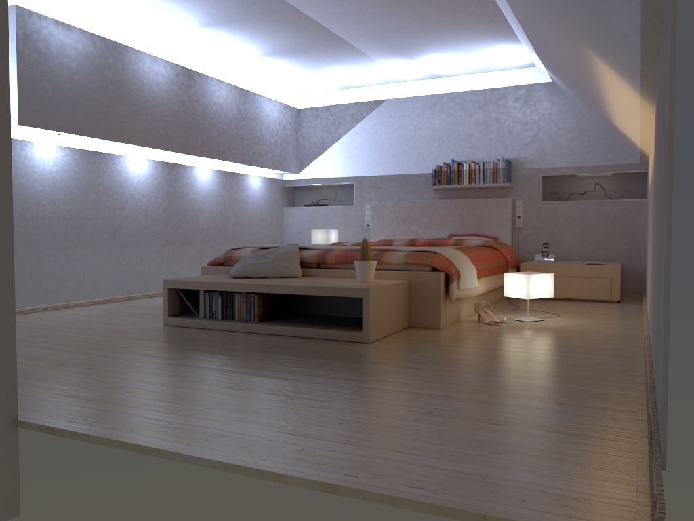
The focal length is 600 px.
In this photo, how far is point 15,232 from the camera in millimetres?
4475

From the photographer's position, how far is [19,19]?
13.9 ft

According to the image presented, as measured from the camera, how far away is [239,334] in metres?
3.65

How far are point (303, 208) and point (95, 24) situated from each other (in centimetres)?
346

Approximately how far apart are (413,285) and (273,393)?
1.77m

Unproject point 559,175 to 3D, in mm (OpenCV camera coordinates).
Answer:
(2291, -917, 6480)

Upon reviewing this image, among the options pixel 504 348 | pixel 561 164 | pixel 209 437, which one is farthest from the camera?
pixel 561 164

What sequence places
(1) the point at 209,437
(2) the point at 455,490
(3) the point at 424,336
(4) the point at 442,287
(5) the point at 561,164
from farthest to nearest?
(5) the point at 561,164
(4) the point at 442,287
(3) the point at 424,336
(1) the point at 209,437
(2) the point at 455,490

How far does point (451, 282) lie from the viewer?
386cm

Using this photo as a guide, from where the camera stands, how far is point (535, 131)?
6.42 meters

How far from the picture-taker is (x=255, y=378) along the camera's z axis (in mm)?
2521

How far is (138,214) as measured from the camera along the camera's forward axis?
557 centimetres

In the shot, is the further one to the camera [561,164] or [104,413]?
[561,164]

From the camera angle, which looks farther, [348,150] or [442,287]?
[348,150]

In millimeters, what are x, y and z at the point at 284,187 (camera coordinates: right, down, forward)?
(-810, -951, 7846)

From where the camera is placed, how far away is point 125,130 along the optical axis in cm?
512

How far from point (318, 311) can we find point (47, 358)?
172 cm

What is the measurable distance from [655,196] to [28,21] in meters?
4.23

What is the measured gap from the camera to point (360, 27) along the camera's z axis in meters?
5.18

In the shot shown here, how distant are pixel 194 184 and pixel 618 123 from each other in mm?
4035

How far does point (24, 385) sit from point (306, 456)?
55.6 inches

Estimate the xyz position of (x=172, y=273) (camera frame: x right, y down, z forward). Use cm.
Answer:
(-174, 13, 599)

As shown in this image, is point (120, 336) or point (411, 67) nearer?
point (120, 336)
